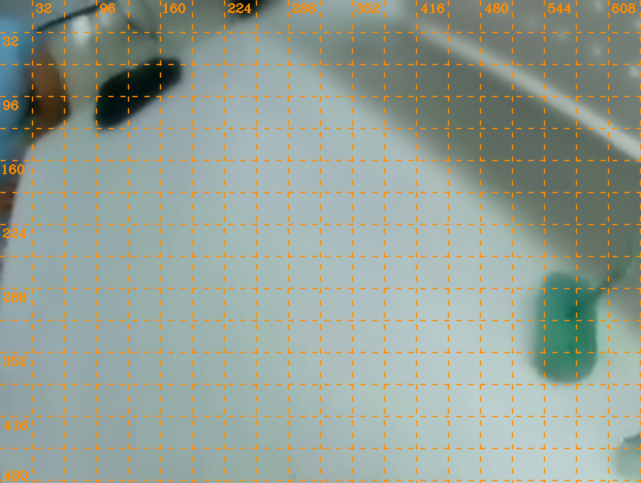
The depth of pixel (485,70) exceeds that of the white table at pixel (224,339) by 93 millimeters.
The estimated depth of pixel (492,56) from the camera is 301 millimeters.
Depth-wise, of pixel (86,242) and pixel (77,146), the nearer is pixel (86,242).
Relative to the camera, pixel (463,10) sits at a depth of 304 millimeters.
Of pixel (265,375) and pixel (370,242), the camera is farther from pixel (370,242).
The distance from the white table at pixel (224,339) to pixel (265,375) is 31 millimeters.
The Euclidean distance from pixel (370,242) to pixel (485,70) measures 168 millimeters.
